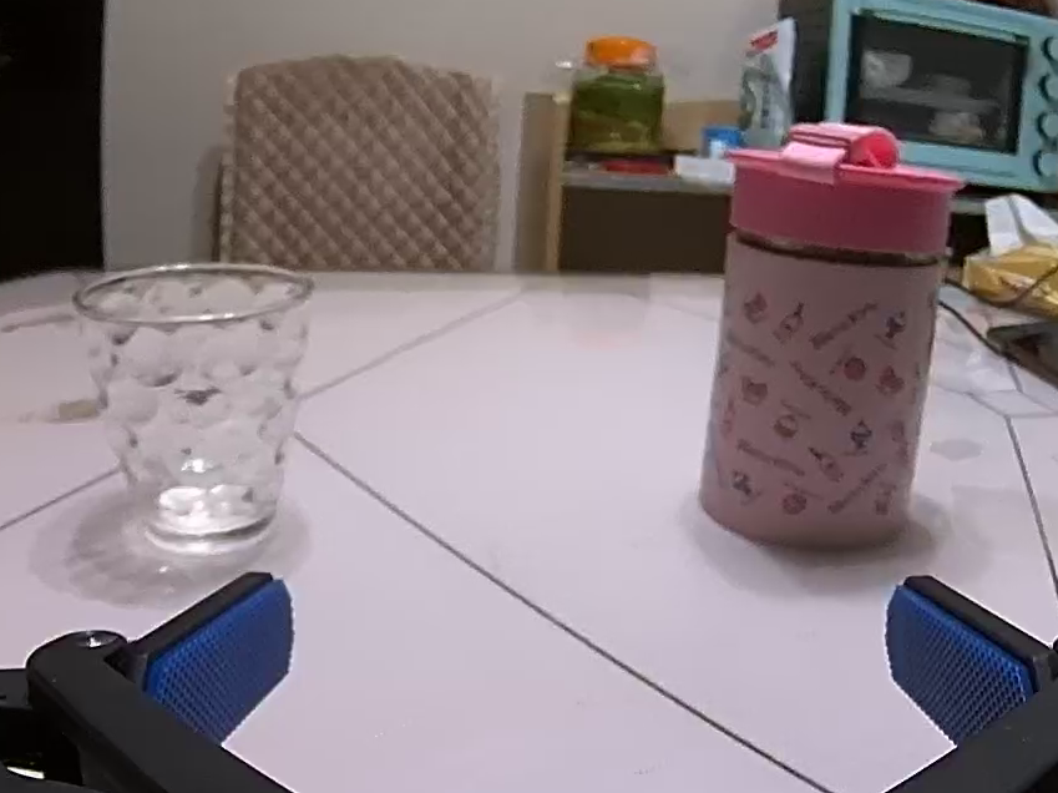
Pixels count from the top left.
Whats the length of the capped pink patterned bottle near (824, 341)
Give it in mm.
150 mm.
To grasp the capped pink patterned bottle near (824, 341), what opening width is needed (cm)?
7.8 cm.
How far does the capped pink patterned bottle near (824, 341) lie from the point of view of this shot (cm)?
30.8 cm.
